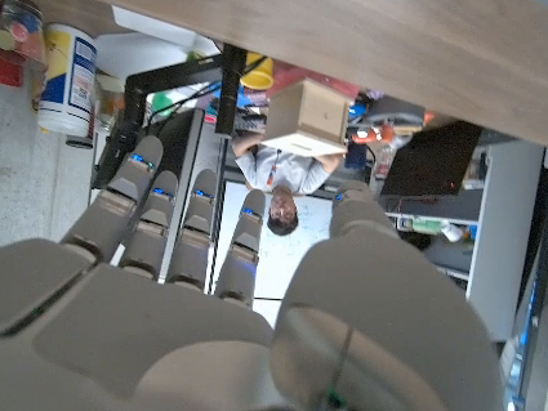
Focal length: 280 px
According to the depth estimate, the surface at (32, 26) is 542 mm from the camera.
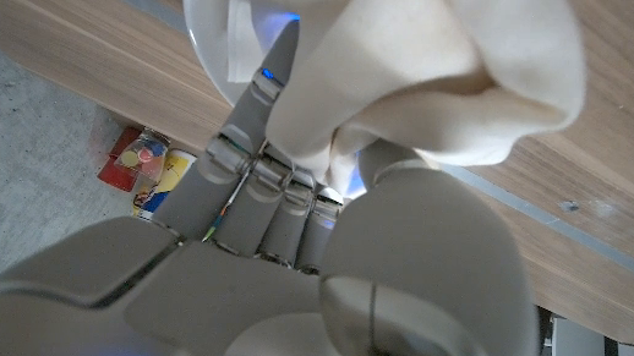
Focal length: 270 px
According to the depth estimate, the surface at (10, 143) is 442 mm from the camera.
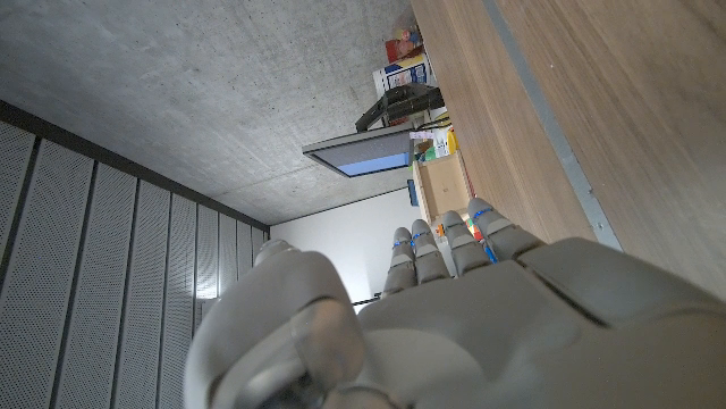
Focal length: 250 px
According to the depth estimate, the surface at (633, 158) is 153 mm from the camera.
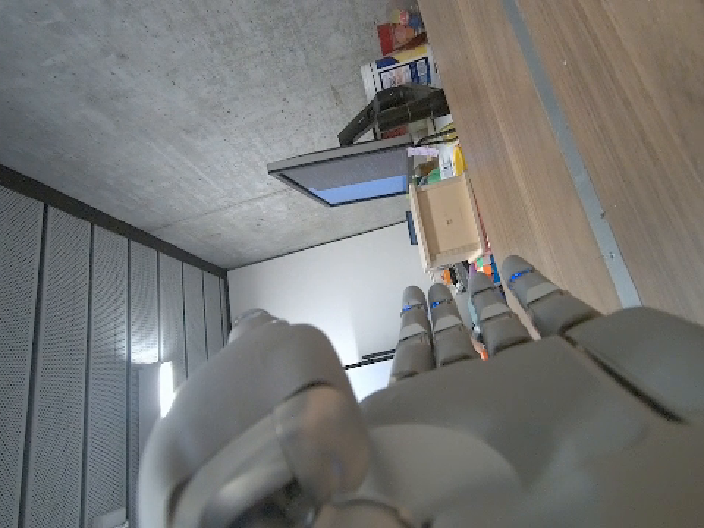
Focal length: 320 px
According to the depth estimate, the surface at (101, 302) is 1598 mm from the camera.
